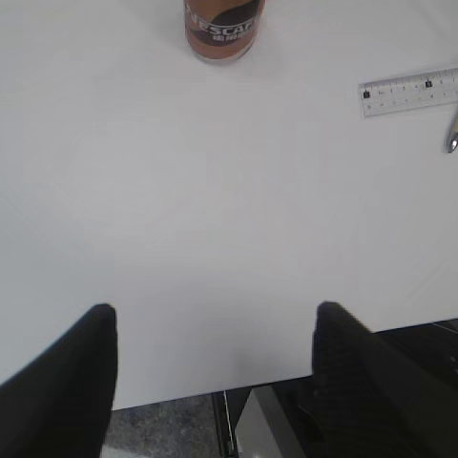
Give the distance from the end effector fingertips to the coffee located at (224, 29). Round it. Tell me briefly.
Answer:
Around 26 centimeters, I'd say.
